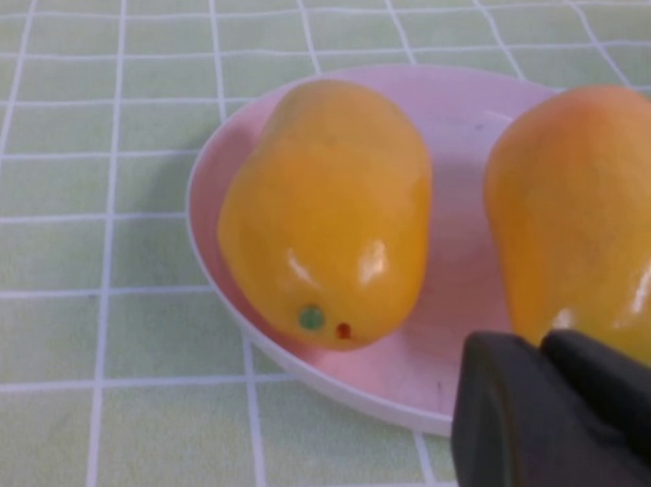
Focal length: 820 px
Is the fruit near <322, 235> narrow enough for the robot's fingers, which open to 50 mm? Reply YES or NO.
NO.

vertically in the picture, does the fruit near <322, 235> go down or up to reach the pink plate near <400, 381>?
down

